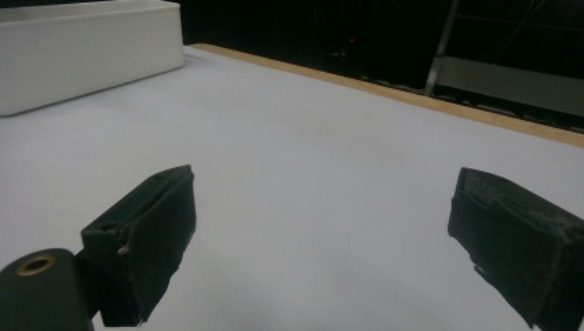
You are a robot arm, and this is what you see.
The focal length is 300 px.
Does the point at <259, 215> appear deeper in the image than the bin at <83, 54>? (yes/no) No
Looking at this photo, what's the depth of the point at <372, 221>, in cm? Close to 22.7 cm.
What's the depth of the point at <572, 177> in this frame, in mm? Approximately 280 mm.
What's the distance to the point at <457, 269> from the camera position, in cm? Around 19.5 cm.
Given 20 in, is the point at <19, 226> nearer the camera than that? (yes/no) Yes
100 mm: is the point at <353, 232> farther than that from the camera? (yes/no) Yes
